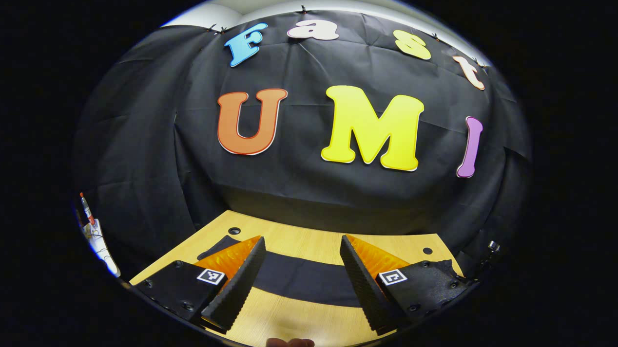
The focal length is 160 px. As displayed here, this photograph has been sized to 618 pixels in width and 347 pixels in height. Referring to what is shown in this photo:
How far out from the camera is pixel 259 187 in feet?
1.904

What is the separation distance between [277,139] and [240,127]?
0.170m

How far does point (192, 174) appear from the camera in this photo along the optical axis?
0.626 m

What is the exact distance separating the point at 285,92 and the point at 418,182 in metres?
0.600

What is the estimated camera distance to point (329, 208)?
55.6 cm

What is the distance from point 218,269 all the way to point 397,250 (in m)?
0.642

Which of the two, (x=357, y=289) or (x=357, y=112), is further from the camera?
(x=357, y=112)

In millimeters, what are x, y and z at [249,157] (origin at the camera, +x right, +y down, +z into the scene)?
(-225, -68, 559)

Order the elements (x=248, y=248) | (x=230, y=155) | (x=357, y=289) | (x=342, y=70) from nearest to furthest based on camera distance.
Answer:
(x=357, y=289), (x=248, y=248), (x=342, y=70), (x=230, y=155)

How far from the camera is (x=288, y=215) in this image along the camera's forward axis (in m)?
0.615

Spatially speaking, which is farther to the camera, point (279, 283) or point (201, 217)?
point (201, 217)

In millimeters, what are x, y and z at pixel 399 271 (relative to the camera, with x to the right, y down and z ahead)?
(55, 66, 63)

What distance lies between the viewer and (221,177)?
601mm

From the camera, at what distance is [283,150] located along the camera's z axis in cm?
53.2

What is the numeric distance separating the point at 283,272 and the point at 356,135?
1.756 ft

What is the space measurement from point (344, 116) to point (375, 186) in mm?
285

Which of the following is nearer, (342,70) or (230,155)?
(342,70)

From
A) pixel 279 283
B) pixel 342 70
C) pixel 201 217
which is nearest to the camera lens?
pixel 279 283

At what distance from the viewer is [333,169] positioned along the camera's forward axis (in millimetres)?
510

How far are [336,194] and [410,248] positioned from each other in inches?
16.70

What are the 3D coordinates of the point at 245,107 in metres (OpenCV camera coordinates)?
(-0.245, -0.291, 0.519)

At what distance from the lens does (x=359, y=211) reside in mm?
539

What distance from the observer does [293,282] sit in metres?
0.341
